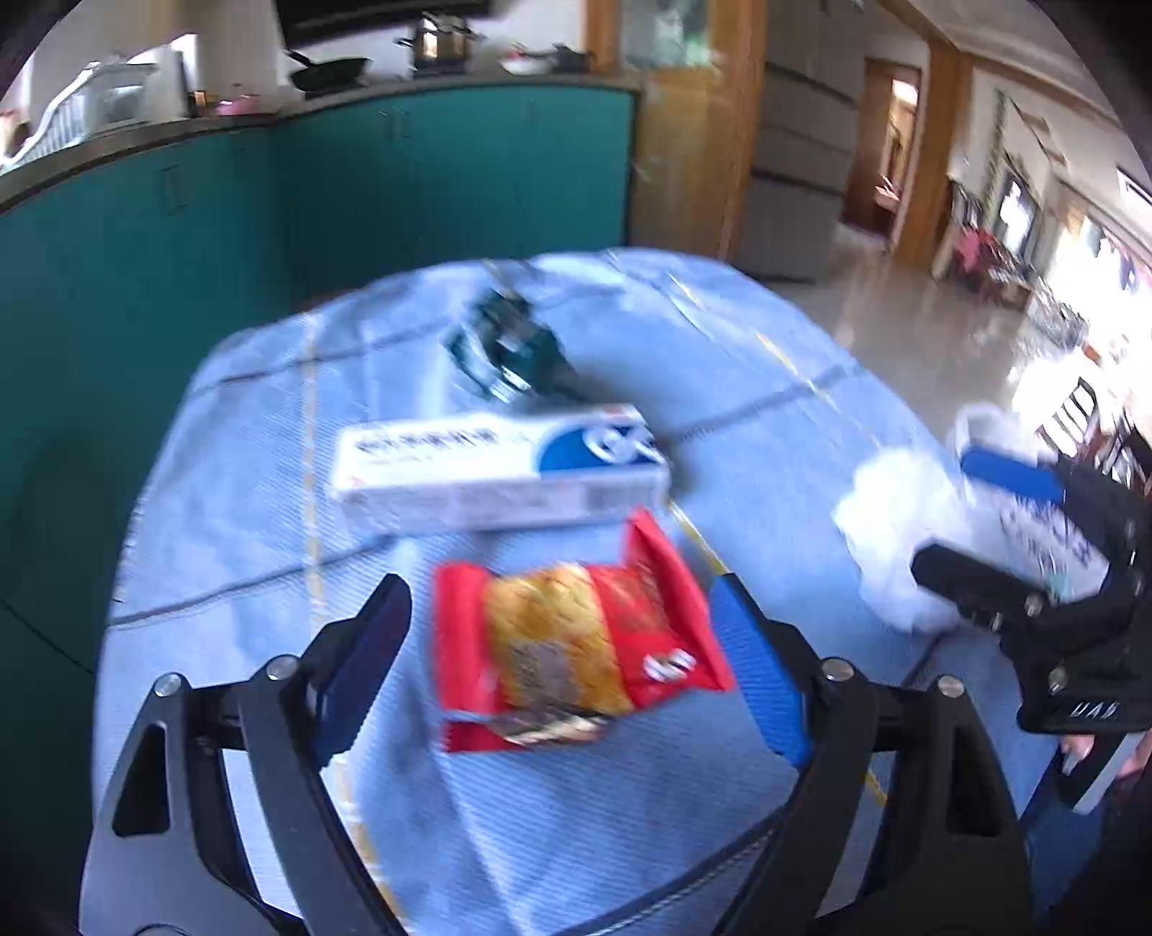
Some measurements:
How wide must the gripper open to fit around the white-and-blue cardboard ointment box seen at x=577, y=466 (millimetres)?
Close to 49 millimetres.
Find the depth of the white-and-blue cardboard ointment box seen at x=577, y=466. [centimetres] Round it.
The depth is 17 centimetres.
